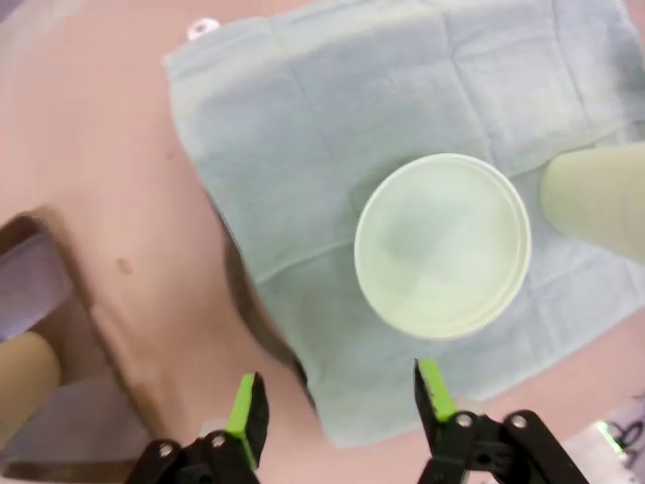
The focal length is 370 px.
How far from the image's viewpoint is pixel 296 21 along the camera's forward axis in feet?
0.73

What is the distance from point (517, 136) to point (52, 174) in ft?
1.22

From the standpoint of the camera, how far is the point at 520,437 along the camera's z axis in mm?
82

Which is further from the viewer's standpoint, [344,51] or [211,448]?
[344,51]

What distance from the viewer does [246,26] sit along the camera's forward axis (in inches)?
8.83

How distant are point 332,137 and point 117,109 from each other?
0.16 m

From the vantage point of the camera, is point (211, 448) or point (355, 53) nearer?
point (211, 448)

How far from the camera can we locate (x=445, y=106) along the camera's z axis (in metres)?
0.25

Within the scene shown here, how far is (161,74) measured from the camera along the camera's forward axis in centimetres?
22.7

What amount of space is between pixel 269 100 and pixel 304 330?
0.16 meters

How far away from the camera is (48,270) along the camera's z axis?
245 millimetres

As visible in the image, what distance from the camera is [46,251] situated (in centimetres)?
24.2

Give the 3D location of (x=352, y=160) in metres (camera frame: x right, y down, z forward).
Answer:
(0.024, -0.062, 0.248)

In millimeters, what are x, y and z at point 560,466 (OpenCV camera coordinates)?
(64, 57, 69)

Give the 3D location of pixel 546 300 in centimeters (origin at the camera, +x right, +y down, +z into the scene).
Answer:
(20.5, 4.6, 28.1)

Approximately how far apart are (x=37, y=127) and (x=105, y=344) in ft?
0.62

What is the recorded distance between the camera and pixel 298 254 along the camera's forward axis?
0.26 m

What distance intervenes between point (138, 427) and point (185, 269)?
16.2 cm

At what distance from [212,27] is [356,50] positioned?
0.348 feet

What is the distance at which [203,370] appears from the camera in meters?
0.28
